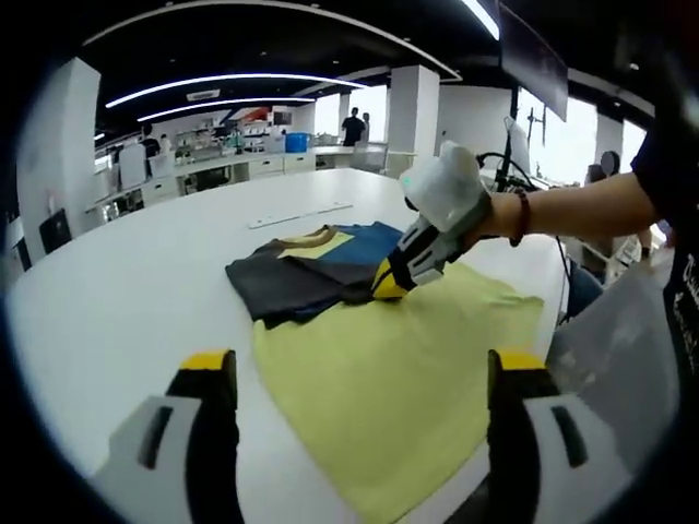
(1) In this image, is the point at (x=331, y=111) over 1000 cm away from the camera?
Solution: No.
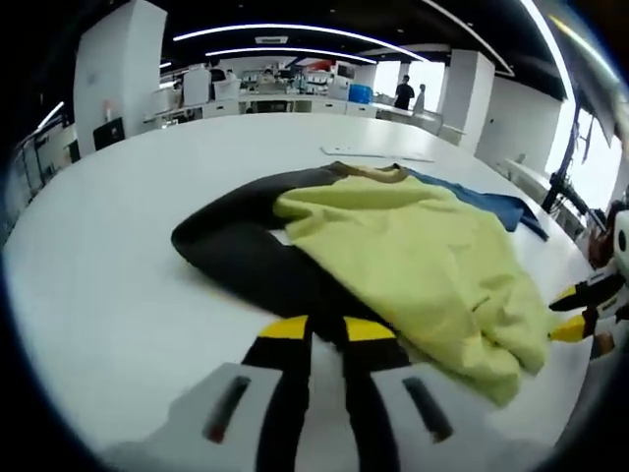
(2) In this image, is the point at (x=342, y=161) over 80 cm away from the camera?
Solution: No.
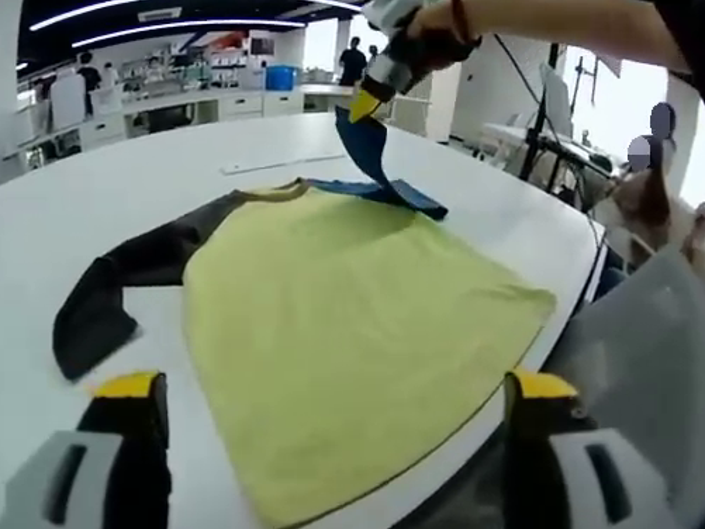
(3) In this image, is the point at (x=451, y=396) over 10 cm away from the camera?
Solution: Yes.
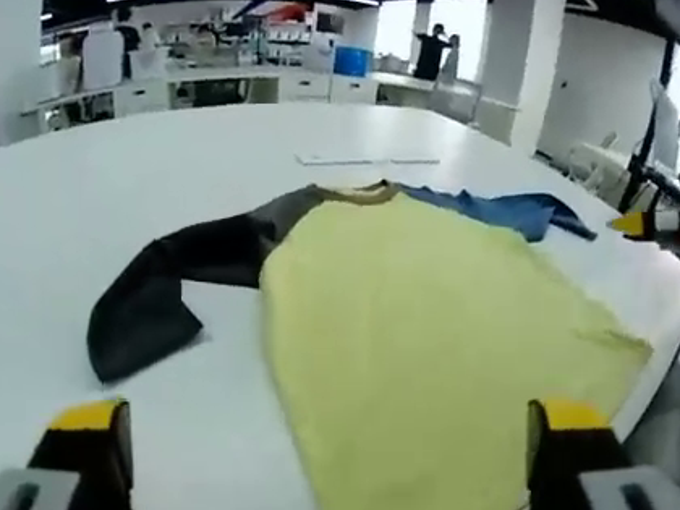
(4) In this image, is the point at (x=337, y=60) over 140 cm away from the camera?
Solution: Yes.
